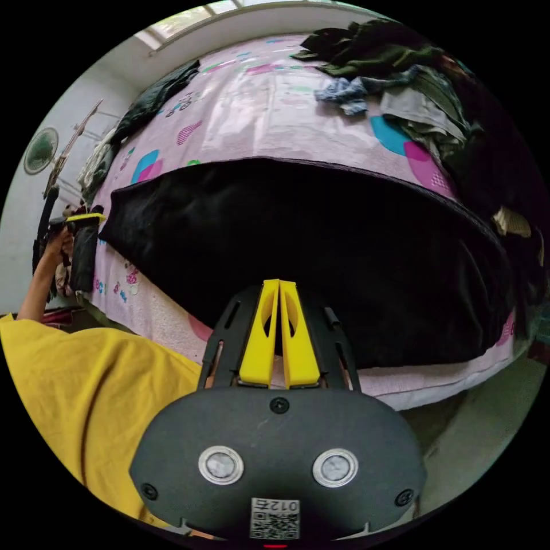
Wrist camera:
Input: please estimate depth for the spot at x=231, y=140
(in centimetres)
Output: 28.6 centimeters
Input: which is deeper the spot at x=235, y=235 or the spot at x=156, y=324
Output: The spot at x=156, y=324
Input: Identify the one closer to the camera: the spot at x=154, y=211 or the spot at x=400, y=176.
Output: The spot at x=400, y=176
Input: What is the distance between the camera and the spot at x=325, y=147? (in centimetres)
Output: 24.8 centimeters
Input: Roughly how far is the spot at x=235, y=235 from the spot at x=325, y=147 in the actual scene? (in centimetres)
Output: 25.1 centimeters
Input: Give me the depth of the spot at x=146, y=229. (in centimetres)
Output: 30.5 centimeters
